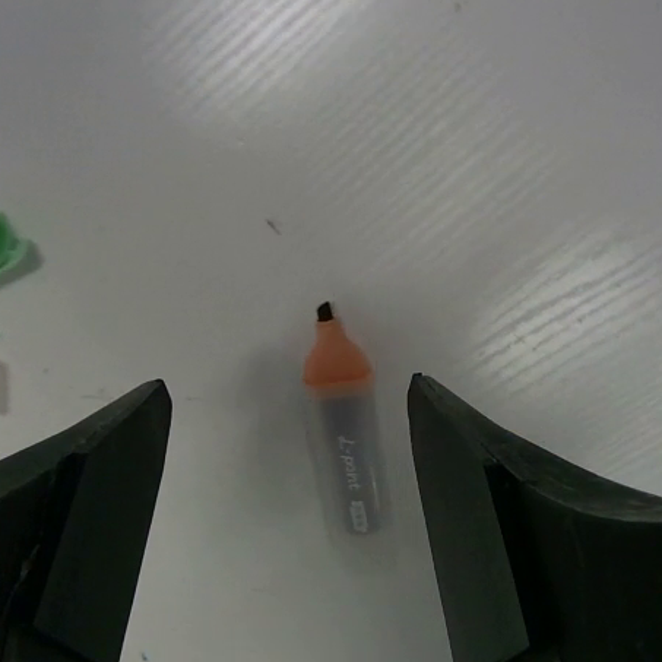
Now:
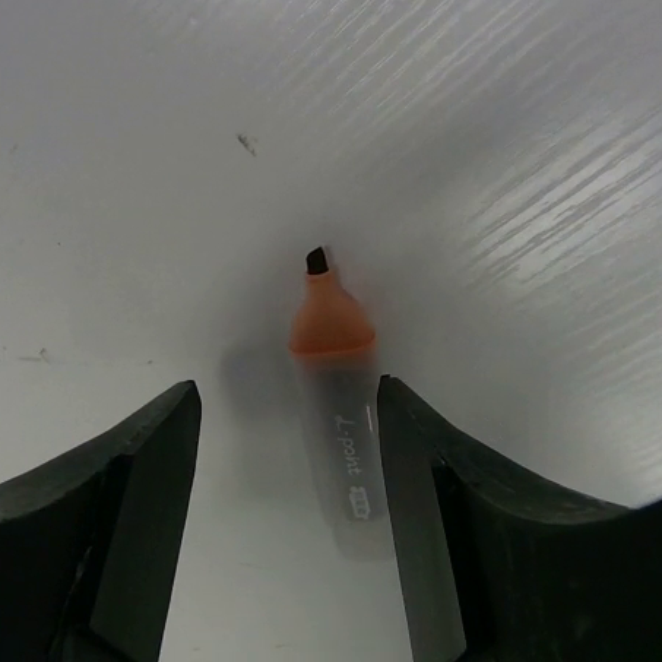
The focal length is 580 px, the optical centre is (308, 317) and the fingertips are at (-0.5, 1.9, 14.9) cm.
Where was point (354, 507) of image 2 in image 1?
[354, 521]
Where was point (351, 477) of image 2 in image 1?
[351, 492]
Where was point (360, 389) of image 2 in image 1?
[359, 414]
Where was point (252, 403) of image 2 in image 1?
[267, 429]
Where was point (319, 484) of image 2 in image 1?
[324, 499]
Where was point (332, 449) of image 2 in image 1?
[335, 466]
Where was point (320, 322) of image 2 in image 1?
[327, 358]
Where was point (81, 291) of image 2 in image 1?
[137, 339]
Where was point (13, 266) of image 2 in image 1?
[87, 320]
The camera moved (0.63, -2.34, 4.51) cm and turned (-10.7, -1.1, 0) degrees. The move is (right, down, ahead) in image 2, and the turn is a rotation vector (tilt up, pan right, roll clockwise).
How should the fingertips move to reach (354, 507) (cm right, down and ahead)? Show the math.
Match in image 1: (354, 521)
Lens distortion: small
Corrected for the turn = (354, 521) rotated by (10.7, 1.1, 0) degrees = (363, 406)
Shift in y = 406 - 507 = -101 px
Pixels from centre = 406 - 317 = 89 px
Depth = (focal length * move down - pixels from centre * move ahead) / shift = (580 * (-2.34) - 89 * 4.51) / (-101) = (-1357.2 - 401.39) / (-101) = -1758.59 / (-101) = 17.4 cm
Right of the camera = (x - centre x) * depth / focal length = (354 - 308) * 17.4 / 580 = 1.4 cm
Down from the camera = (y - centre y) * depth / focal length = (507 - 317) * 17.4 / 580 = 5.7 cm
From the fingertips = (right, down, depth) - fingertips = (1.4, 5.7, 17.4) - (-0.5, 1.9, 14.9) = (1.9, 3.8, 2.5) cm
Between the fingers? no
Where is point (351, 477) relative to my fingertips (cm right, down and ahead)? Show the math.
Match in image 1: (351, 492)
Lens distortion: small
Corrected for the turn = (351, 492) rotated by (10.7, 1.1, 0) degrees = (360, 379)
Shift in y = 379 - 477 = -98 px
Pixels from centre = 379 - 317 = 62 px
Depth = (focal length * move down - pixels from centre * move ahead) / shift = (580 * (-2.34) - 62 * 4.51) / (-98) = (-1357.2 - 279.62) / (-98) = -1636.82 / (-98) = 16.7 cm
Right of the camera = (x - centre x) * depth / focal length = (351 - 308) * 16.7 / 580 = 1.2 cm
Down from the camera = (y - centre y) * depth / focal length = (477 - 317) * 16.7 / 580 = 4.6 cm
From the fingertips = (right, down, depth) - fingertips = (1.2, 4.6, 16.7) - (-0.5, 1.9, 14.9) = (1.7, 2.7, 1.8) cm
Between the fingers? no
